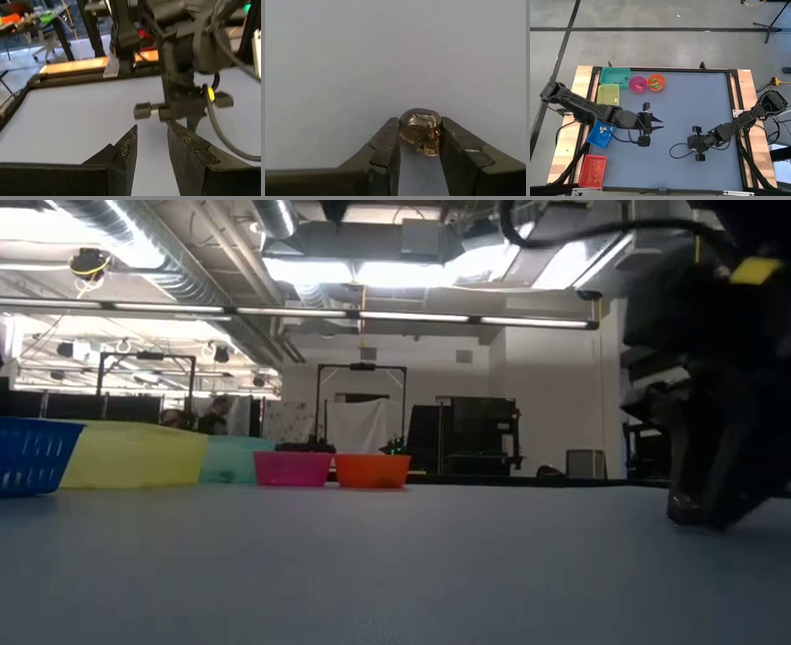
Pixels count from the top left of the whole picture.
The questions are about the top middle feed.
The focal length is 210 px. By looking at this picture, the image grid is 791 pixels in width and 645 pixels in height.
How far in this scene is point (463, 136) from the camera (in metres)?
0.081

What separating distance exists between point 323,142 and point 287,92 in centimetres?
3.7

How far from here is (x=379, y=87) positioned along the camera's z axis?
121 millimetres

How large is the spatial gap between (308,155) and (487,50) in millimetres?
120

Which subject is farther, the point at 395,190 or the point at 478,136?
the point at 478,136

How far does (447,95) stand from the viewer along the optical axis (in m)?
0.118

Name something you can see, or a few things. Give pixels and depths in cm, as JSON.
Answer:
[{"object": "tiny glossy pale-brown rounded trinket", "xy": [420, 129], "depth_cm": 10.1}, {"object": "grey tabletop", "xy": [387, 45], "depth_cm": 12.4}]

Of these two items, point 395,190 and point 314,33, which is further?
point 314,33

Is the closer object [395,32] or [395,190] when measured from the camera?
[395,190]

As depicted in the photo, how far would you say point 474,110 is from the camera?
0.378 feet

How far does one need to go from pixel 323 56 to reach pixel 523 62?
0.389 feet

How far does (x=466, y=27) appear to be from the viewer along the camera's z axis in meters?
0.122

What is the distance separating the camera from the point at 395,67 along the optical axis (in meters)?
0.122

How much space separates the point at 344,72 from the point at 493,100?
0.087 m

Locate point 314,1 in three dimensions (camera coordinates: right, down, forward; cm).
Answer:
(-5.2, -6.2, 13.2)

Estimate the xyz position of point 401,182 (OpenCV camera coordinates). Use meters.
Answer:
(0.003, 0.046, 0.113)

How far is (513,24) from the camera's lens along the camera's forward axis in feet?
0.395

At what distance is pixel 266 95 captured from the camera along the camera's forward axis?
12.6 centimetres
